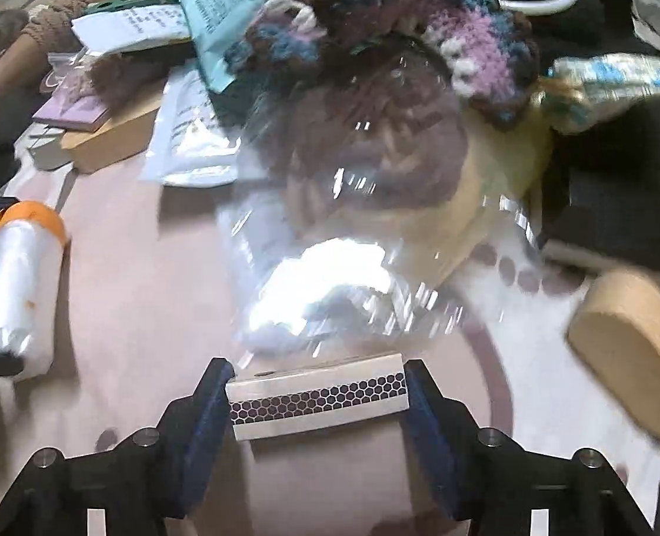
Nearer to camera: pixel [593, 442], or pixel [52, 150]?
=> Pixel [593, 442]
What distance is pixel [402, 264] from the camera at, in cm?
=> 11.3 centimeters
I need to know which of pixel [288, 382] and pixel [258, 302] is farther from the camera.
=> Pixel [258, 302]
